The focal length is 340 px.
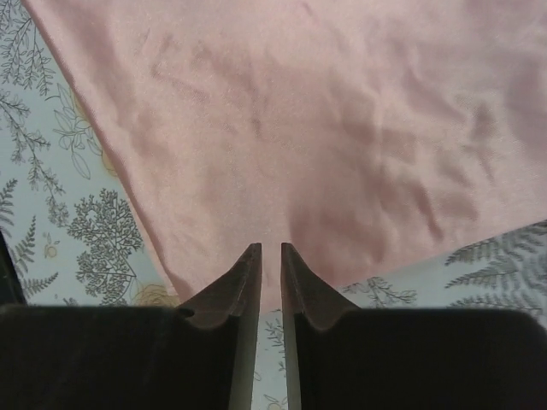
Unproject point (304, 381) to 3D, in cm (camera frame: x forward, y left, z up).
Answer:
(5.9, -0.5, -3.1)

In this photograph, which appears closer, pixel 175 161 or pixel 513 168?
pixel 513 168

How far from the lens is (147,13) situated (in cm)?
19.3

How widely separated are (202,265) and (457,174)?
15.3cm

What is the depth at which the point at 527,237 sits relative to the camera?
16.8cm

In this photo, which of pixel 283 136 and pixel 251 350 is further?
pixel 283 136

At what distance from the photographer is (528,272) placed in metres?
0.171

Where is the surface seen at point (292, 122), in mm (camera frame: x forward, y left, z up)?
(184, -10, 47)

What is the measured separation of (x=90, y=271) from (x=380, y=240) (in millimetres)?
194

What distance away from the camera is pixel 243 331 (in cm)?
7.6

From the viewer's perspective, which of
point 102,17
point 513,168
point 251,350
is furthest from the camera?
point 102,17

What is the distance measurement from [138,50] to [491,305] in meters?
0.246

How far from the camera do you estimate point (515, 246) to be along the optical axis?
17.0 centimetres

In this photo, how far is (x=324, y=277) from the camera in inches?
7.59

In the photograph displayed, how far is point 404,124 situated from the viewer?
0.173 meters

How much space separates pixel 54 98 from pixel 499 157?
26.5cm

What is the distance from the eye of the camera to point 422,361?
0.030 meters
